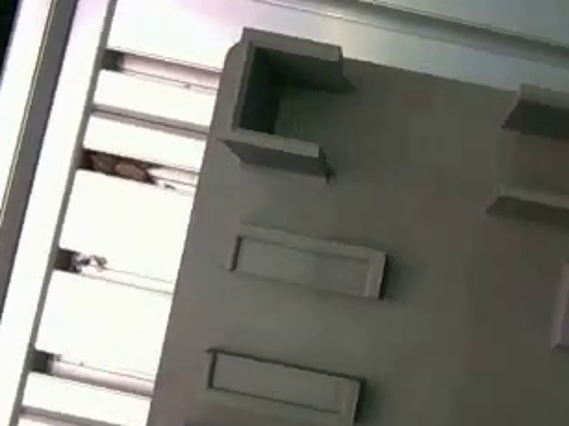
Say how far the surface at (97, 343) is from the gray holder at (440, 328). Measure in metres. Tell me briefly. -> About 0.130 meters, straight-line.
What's the depth to the gray holder at (440, 328)? Measure in metres. Tell me briefly. -> Maybe 0.266 meters.
Find the distance between the surface at (182, 412) and the camera. Measure in metres. Tell me briefly. -> Its depth is about 0.275 meters.
Report the depth value at the surface at (93, 69). Measure in metres. Tell me briefly. -> Depth: 0.302 meters.
Give me the range from the camera to the surface at (97, 343). Measure in metres. Tell me briefly. -> Roughly 0.290 meters.
Is the gap between the camera and the surface at (86, 195) smaller than 0.1 meters? Answer yes or no. -> No
What distance separates the surface at (252, 310) from the surface at (445, 149)? Measure in metres. Tell me briefly. -> Looks like 0.094 meters.
I want to know how far the surface at (86, 195) is from the surface at (130, 160). Measure in metres. Tell me briefly. -> Just about 0.021 meters.
